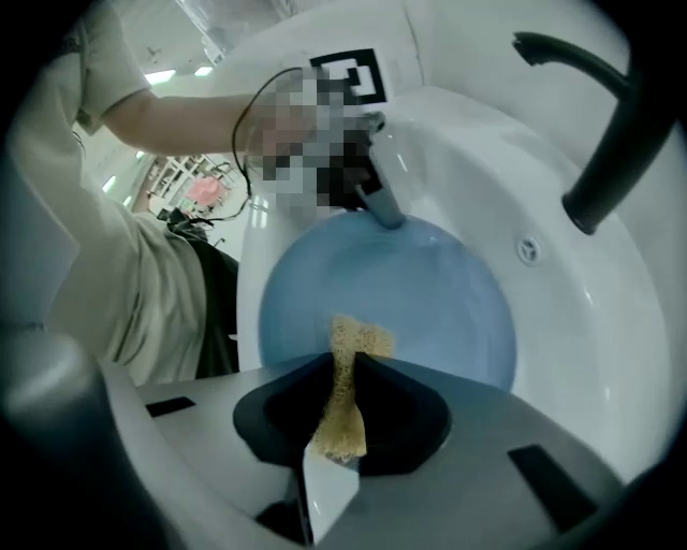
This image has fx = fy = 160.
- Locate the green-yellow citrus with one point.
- green-yellow citrus not found
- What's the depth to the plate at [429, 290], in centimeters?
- 17.6 cm
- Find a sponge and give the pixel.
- [360, 338]
